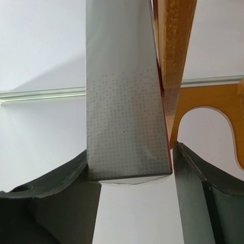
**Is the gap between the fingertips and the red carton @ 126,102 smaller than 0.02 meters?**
No

